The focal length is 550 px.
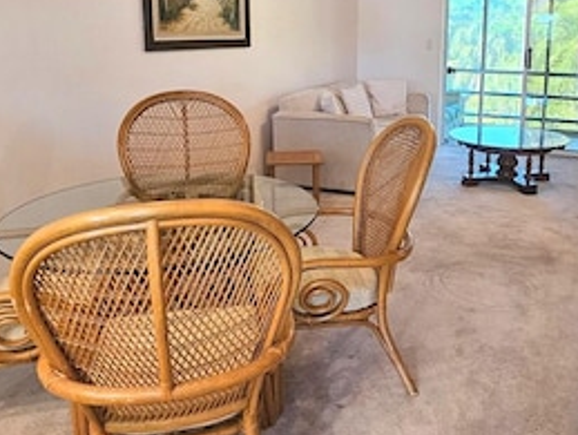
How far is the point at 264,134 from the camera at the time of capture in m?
4.58

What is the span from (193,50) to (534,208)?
2.69 metres

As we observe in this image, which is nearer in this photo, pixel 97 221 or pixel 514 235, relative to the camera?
pixel 97 221

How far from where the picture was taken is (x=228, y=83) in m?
4.11

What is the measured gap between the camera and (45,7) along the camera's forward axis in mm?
2778

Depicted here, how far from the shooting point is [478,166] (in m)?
4.98

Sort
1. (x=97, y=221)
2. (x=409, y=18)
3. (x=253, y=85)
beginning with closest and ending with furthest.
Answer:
1. (x=97, y=221)
2. (x=253, y=85)
3. (x=409, y=18)

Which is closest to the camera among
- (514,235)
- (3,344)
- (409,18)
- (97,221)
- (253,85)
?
(97,221)

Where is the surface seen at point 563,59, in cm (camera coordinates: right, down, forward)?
(288, -165, 519)

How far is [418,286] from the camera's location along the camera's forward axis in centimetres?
288

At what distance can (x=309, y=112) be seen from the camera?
4.47 meters

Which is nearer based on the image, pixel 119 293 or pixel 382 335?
pixel 119 293

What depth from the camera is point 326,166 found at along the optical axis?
437 cm

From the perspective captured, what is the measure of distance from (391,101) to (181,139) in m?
3.04

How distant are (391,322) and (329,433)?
74 centimetres

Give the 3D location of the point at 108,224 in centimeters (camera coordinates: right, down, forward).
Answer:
(-30, 0, 107)

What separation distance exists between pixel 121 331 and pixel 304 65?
409cm

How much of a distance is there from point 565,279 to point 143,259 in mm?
2443

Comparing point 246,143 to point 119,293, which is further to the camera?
point 246,143

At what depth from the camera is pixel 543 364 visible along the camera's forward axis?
86.4 inches

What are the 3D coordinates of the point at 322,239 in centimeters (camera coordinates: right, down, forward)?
(25, 11, 360)

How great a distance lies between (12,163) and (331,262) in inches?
68.8

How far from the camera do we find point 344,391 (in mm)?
2164
